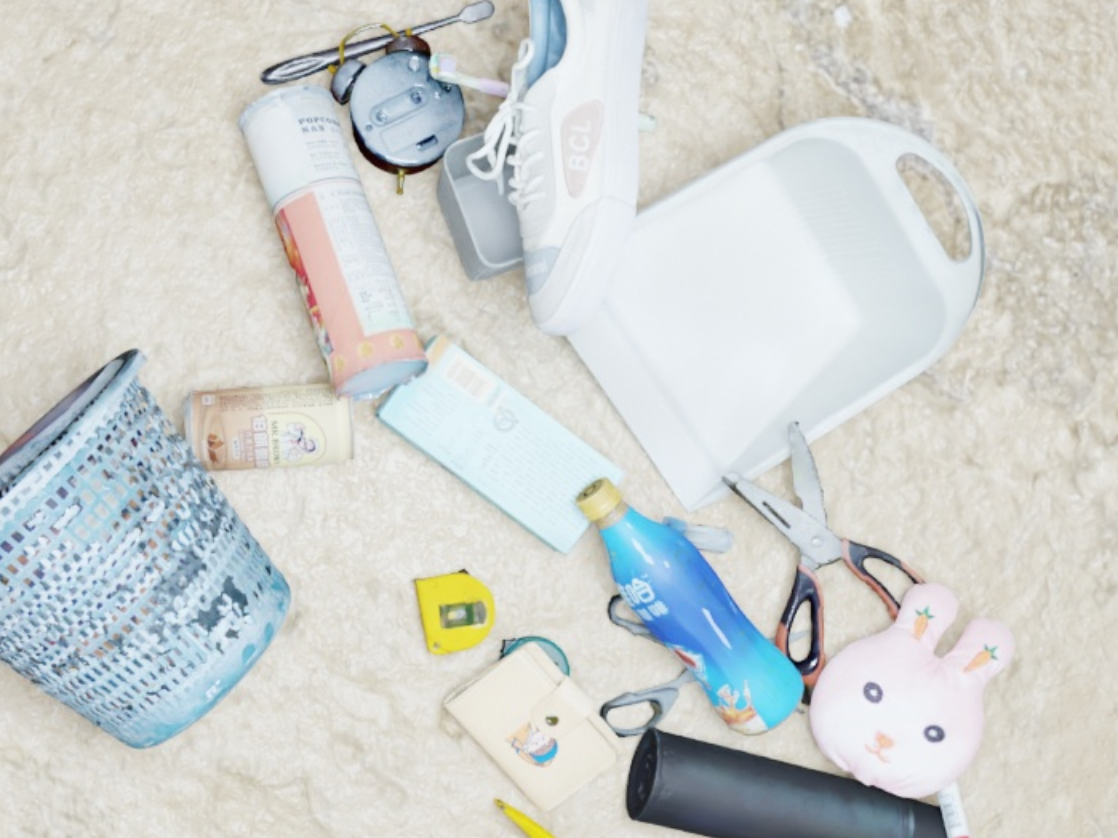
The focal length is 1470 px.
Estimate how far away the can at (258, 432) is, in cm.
103.9
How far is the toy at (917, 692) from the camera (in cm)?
107.9
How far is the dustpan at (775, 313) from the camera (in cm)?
104.0
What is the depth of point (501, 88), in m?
1.060
